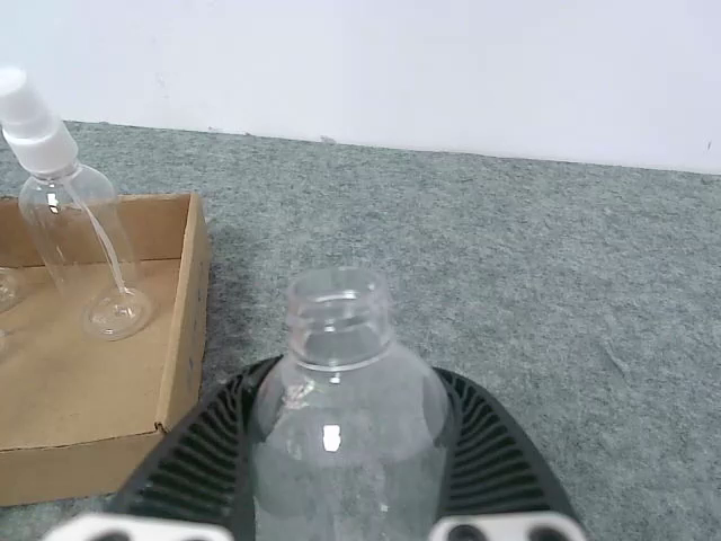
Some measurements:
Which object, the white wall seen at <451, 68> or the spot at pixel <61, 497>, has more distance to the camera? -> Of the pair the white wall seen at <451, 68> and the spot at pixel <61, 497>, the one farther out is the white wall seen at <451, 68>.
depth of the spot at pixel <278, 201>
[cm] Roughly is fine. -> In this image, the depth of the spot at pixel <278, 201> is roughly 35 cm.
So how far away from us is the spot at pixel <144, 301> in this picture in cm? Roughly is fine. -> The estimated depth of the spot at pixel <144, 301> from the camera is 28 cm.
distance camera the spot at pixel <708, 401>
[cm] Roughly is fine. -> The camera is separated from the spot at pixel <708, 401> by 26 cm.
The spot at pixel <641, 200> — depth in cm? Roughly is fine. -> The distance between the lens and the spot at pixel <641, 200> is 36 cm.
Give the depth of the spot at pixel <203, 68> relative to the camera. [cm] Roughly is fine. -> The distance between the lens and the spot at pixel <203, 68> is 38 cm.
Taking depth into account, what's the distance between the white wall seen at <451, 68> and the spot at pixel <203, 68> in cm? Roughly is fine. -> A string stretched from the white wall seen at <451, 68> to the spot at pixel <203, 68> would measure 18 cm.
How far away from the viewer does the spot at pixel <35, 491> sit in cm? Roughly is fine. -> As far as I can tell, the spot at pixel <35, 491> is 21 cm from the camera.
